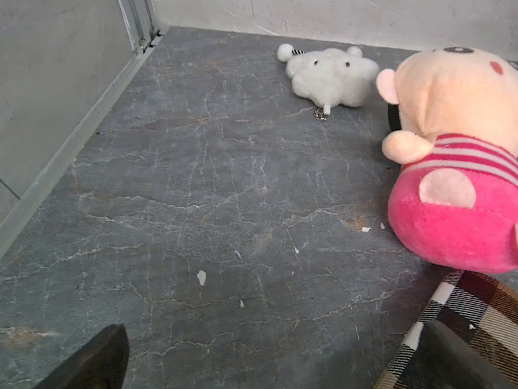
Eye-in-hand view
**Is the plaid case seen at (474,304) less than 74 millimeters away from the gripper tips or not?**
Nope

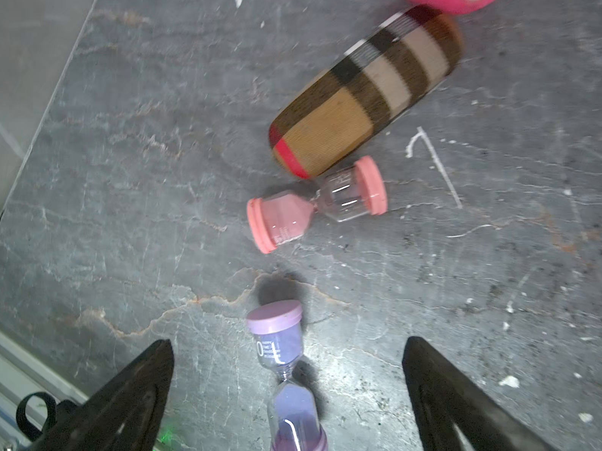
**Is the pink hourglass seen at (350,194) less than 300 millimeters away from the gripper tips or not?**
Yep

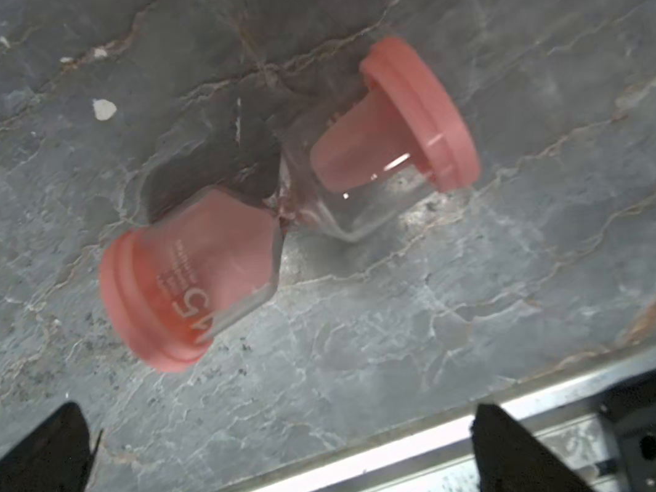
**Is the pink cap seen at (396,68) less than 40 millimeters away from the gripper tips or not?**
Nope

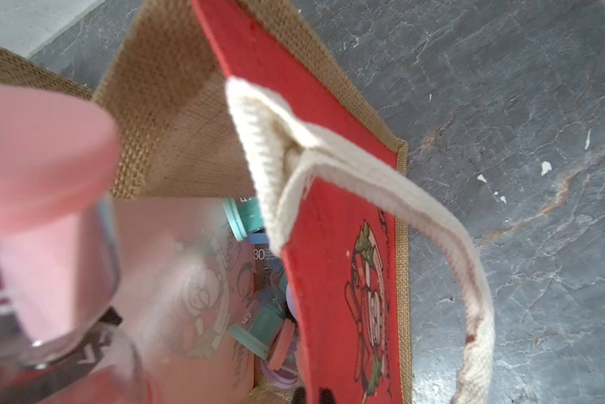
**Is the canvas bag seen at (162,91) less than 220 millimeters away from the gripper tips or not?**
Yep

